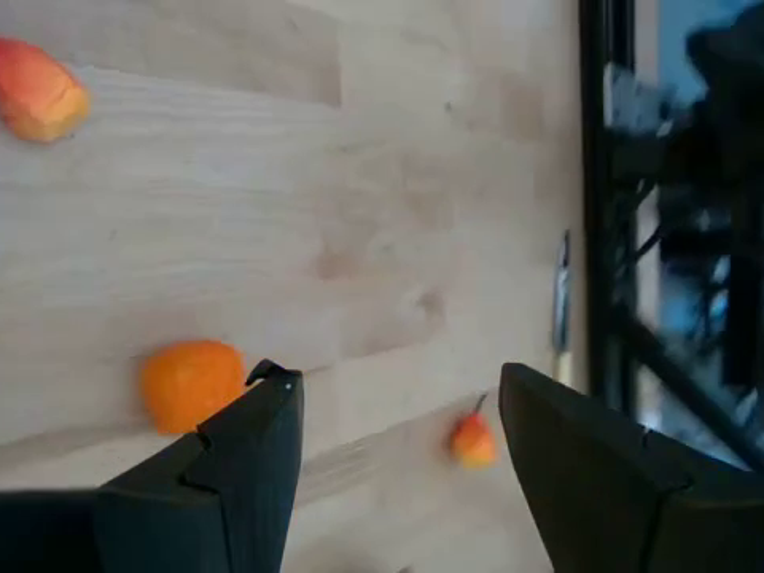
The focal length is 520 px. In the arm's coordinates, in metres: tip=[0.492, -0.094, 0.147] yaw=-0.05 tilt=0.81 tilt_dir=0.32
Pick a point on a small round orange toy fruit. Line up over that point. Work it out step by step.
Small round orange toy fruit: at (193, 384)
Where the gripper would land: (131, 317)
Error right in the image ≈ 0.011 m
Error up in the image ≈ -0.025 m
Image right, in the arm's axes = (cos(yaw), sin(yaw)) = (cos(-0.05), sin(-0.05)) = (0.999, -0.050)
Image up, in the arm's axes = (-sin(yaw), cos(yaw)) = (0.050, 0.999)
Move = error right × image right + error up × image up = 0.011 × (0.999, -0.050) + (-0.025) × (0.050, 0.999) = (0.010, -0.026) m
Target = tip + move = (0.492, -0.094) + (0.010, -0.026) = (0.502, -0.120) m
Distance to move = √(0.010² + (-0.026)²) = 0.028 m
Lined up before moving (within 0.02 m)? 0.028 ≥ 0.02, so no
